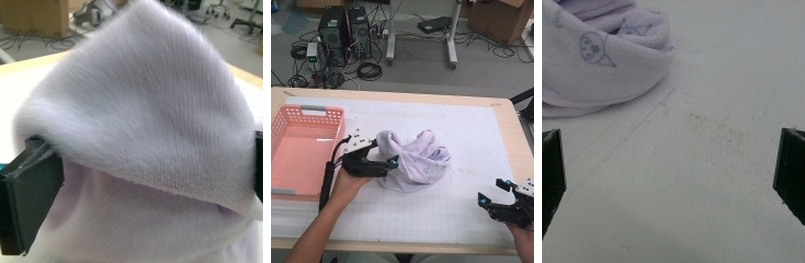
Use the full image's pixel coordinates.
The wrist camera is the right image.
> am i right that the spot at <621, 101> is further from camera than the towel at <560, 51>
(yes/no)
yes
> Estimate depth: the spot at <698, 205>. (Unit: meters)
Along the camera's viewing axis, the spot at <698, 205> is 0.166 m out.
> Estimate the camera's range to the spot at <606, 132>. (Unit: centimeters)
Along the camera's viewing axis, the spot at <606, 132> is 21.3 cm out.
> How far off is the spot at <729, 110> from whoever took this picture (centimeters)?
Looking through the camera, the spot at <729, 110> is about 22.5 cm away.
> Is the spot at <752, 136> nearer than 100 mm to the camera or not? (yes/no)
no
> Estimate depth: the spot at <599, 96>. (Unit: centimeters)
From where the picture was taken, the spot at <599, 96> is about 22.1 cm away.
